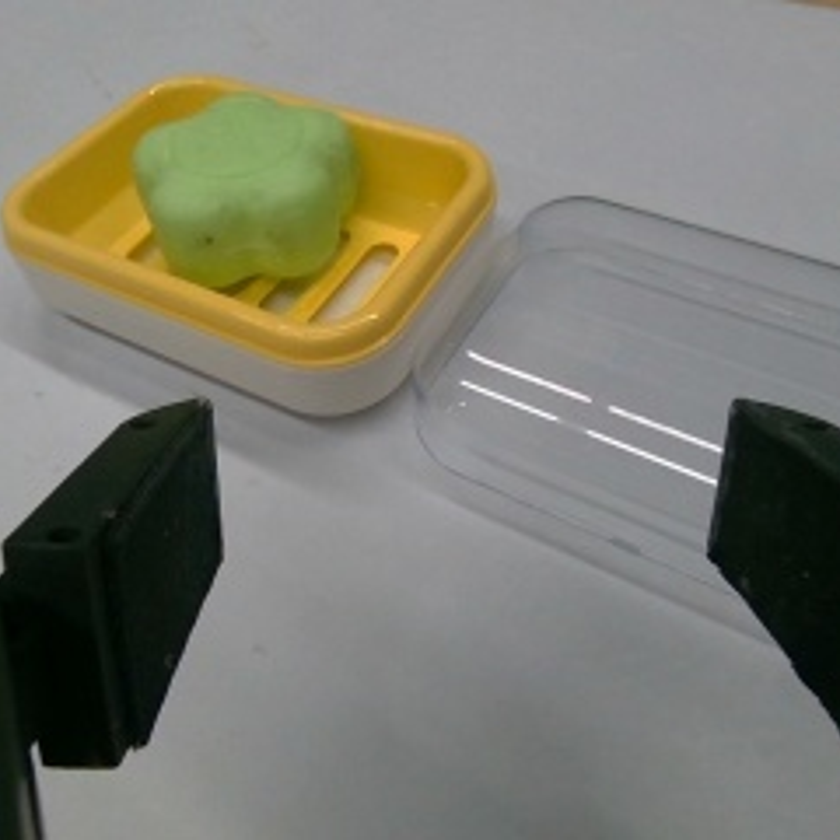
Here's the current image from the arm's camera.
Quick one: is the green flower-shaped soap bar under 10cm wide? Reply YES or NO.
YES.

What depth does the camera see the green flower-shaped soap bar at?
Somewhere near 20.5cm.

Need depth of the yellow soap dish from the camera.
18.1cm.

